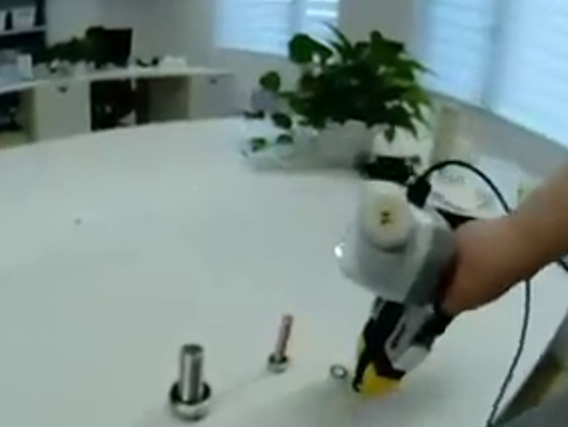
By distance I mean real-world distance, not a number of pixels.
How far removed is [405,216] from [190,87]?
3.419 metres

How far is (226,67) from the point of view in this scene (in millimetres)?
4109

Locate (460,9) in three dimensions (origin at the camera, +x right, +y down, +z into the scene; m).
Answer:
(1.169, -1.341, 2.339)

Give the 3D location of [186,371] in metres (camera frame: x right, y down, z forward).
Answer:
(-0.074, 0.121, 0.305)

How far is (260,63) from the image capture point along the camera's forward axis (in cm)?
374.6

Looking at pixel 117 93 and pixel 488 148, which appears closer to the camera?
pixel 488 148

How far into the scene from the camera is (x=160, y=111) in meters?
3.687

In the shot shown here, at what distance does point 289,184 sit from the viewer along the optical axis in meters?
0.899

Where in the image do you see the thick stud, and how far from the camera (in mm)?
[192,371], 305 mm

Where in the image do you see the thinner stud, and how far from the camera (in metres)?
(280, 337), 0.394 metres

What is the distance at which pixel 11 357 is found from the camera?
33.4 cm

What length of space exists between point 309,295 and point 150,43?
5468 mm

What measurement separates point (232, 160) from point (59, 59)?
280.7 centimetres

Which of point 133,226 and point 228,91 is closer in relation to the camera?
point 133,226

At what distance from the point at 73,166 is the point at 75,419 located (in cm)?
71.0

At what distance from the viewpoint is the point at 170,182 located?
823 millimetres

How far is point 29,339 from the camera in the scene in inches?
14.29

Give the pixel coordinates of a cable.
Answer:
[522,331]

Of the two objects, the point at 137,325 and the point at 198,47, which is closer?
the point at 137,325

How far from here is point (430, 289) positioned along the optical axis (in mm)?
300

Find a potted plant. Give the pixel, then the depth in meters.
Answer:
(357, 79), 0.969 meters
